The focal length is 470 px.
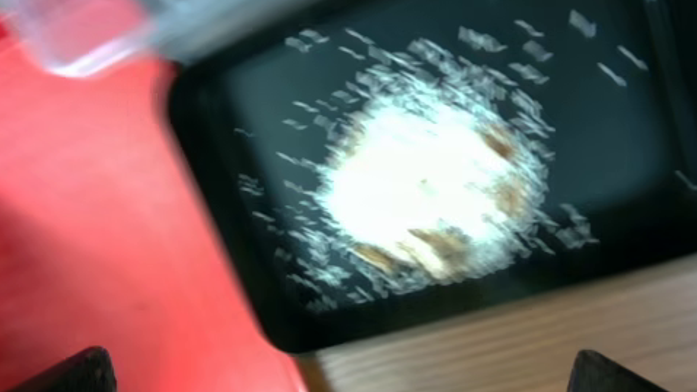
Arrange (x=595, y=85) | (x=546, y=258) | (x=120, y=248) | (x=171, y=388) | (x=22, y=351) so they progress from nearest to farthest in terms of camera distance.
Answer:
(x=595, y=85) < (x=546, y=258) < (x=120, y=248) < (x=171, y=388) < (x=22, y=351)

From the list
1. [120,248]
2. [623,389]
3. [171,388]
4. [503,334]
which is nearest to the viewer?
[623,389]

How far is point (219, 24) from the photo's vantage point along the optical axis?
24.8 centimetres

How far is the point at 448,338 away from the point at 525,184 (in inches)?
4.48

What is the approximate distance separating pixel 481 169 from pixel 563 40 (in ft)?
0.26

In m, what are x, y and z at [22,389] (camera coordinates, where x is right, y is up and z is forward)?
(-0.050, -0.030, 0.071)

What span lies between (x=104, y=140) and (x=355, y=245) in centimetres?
18.6

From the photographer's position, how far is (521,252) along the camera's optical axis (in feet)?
0.92

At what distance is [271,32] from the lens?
26.7cm

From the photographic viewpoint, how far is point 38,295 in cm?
37.2

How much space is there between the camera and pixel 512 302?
25.6 centimetres

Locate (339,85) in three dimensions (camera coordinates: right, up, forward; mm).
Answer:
(-6, 65, 277)

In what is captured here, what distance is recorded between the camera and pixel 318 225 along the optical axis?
30.4 cm

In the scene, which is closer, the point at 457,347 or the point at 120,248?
the point at 457,347

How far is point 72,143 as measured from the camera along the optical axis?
327 mm

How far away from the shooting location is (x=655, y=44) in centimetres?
23.7

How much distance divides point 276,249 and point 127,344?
0.515 ft

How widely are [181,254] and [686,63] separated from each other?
0.32 meters

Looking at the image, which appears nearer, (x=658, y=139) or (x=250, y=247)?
(x=658, y=139)

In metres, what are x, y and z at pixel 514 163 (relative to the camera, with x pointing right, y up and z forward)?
(0.092, 0.018, 0.266)

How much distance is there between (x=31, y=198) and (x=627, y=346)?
0.42 metres

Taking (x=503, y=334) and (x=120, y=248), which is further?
(x=120, y=248)

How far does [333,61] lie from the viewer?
10.77 inches
